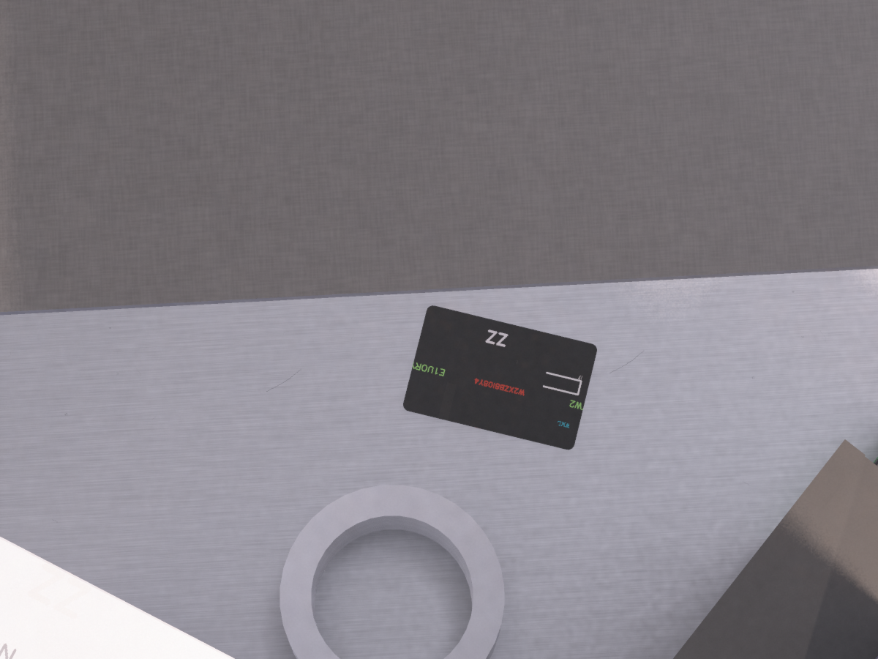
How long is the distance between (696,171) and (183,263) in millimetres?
410

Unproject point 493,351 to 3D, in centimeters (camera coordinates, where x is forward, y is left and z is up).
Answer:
(155.6, -2.7, -1.1)

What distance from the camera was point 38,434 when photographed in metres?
1.548

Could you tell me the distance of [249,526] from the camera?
154.0cm

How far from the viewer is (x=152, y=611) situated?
1531 mm

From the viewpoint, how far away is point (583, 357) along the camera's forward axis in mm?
1556

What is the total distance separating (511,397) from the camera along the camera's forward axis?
1552mm

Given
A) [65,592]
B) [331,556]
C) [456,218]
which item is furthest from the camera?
[456,218]

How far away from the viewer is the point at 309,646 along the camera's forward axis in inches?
58.28

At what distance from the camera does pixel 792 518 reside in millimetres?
1248

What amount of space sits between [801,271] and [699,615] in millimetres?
178

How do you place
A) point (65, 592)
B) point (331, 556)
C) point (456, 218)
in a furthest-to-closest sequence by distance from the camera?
1. point (456, 218)
2. point (331, 556)
3. point (65, 592)

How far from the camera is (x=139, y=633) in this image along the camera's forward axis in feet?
4.105

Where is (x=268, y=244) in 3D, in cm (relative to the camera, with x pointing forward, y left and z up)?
(249.1, 13.4, 6.6)

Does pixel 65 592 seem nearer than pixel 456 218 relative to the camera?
Yes

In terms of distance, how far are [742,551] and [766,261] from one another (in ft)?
3.186

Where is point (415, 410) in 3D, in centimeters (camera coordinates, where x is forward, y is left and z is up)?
(155.0, 1.2, -3.9)

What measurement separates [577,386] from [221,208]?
98.1 cm

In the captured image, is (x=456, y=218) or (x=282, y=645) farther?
(x=456, y=218)

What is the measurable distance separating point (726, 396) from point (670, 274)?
0.938m

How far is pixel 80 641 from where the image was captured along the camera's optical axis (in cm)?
125.0

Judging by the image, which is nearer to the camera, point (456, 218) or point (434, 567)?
point (434, 567)

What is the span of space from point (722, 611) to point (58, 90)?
1372 millimetres
